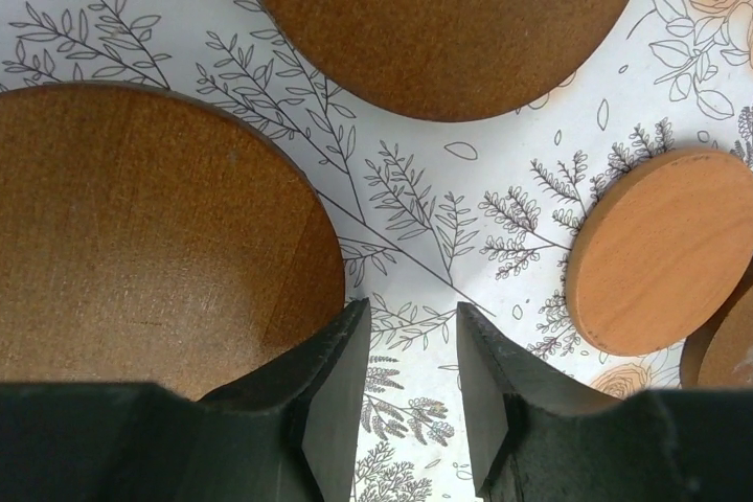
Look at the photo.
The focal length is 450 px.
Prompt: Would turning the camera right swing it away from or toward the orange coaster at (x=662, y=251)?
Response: toward

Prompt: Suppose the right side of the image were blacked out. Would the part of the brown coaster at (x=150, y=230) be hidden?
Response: no

